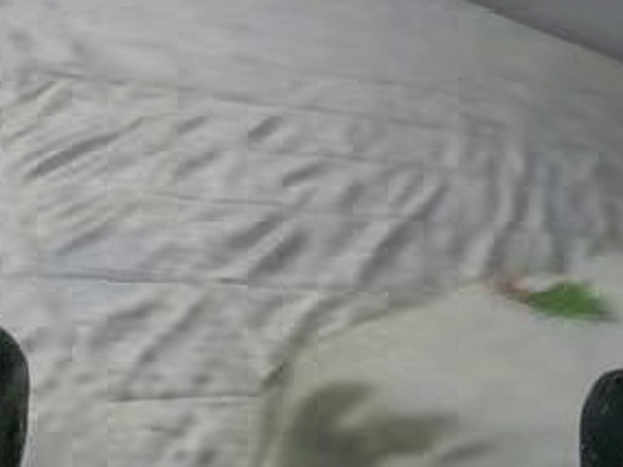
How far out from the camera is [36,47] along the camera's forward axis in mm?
760

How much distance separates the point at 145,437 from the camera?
396 millimetres

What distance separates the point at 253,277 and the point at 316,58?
0.48 m

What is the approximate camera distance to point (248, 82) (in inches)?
33.22

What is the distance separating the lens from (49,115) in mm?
656

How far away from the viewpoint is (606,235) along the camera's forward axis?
798mm

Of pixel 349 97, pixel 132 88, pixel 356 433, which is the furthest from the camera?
pixel 349 97

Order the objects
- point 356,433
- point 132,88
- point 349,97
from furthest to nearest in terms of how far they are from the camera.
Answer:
point 349,97
point 132,88
point 356,433

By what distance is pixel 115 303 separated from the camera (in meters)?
0.48

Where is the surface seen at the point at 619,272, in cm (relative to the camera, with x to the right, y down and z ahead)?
(12.9, 1.7, 38.3)

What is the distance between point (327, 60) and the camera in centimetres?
97.8

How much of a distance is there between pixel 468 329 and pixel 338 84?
0.60 metres

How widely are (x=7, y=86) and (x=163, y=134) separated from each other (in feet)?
0.40

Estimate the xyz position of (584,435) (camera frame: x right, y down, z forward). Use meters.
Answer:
(0.033, 0.024, 0.107)

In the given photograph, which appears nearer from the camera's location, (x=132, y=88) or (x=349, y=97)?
(x=132, y=88)

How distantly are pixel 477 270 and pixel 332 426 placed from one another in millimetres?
339

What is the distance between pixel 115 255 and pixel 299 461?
0.701 feet

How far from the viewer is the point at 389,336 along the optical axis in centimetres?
35.5

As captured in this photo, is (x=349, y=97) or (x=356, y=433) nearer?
(x=356, y=433)

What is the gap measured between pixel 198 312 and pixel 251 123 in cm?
29.7

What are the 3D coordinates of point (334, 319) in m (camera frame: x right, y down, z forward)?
(0.013, 0.052, 0.537)

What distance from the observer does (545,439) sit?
29.4 cm
